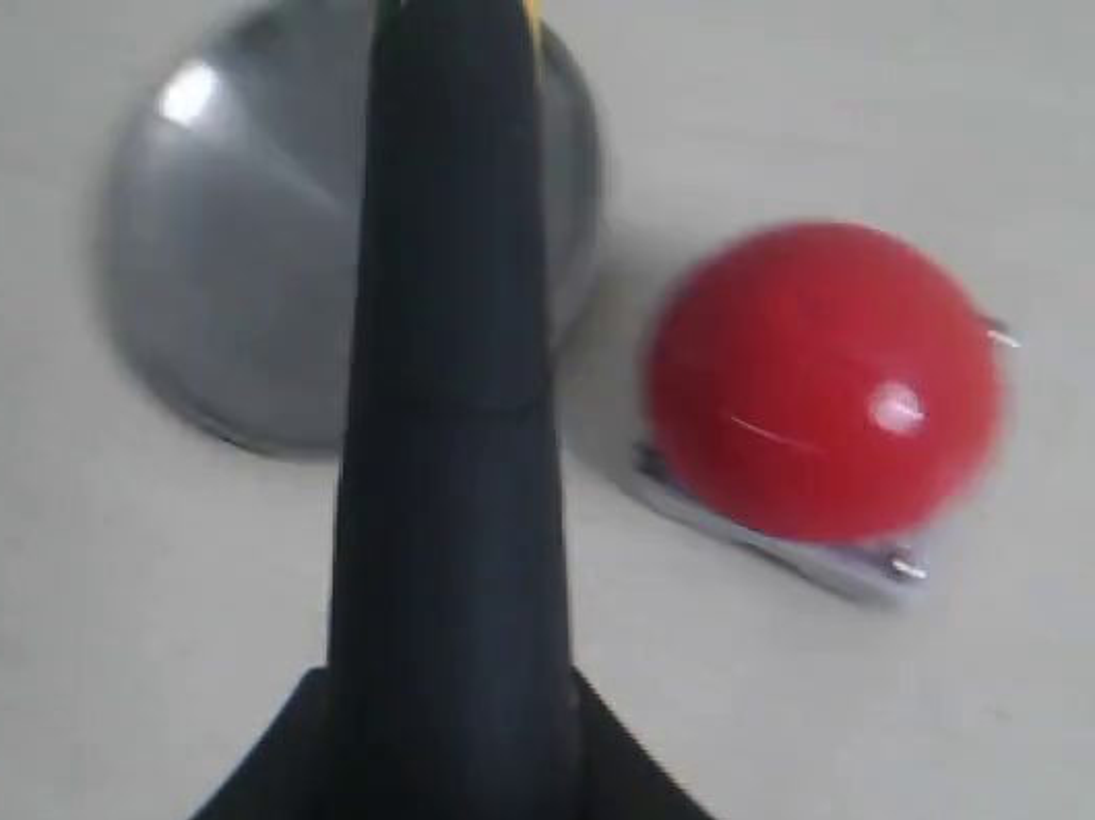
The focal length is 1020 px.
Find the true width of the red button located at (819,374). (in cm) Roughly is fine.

around 9 cm

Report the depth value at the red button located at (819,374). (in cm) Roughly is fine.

around 25 cm

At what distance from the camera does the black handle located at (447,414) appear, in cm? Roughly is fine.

around 9 cm

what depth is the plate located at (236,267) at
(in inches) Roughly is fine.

around 16 in

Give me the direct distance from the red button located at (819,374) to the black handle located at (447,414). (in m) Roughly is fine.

around 0.19 m

